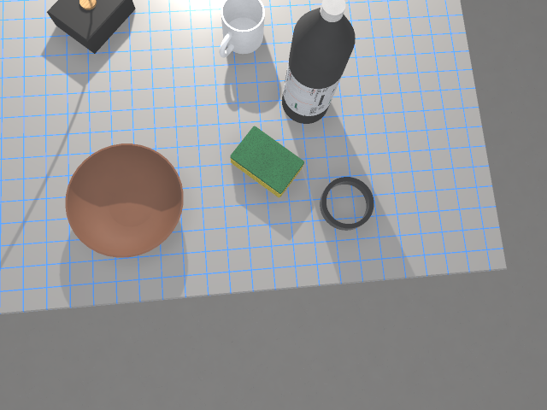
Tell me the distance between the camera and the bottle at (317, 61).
694 millimeters
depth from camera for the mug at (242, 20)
955 millimeters
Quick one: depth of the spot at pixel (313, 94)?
795 millimeters
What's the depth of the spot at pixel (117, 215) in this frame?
873 millimeters
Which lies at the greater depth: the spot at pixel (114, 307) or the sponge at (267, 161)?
the spot at pixel (114, 307)
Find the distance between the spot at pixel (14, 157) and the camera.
886 millimeters
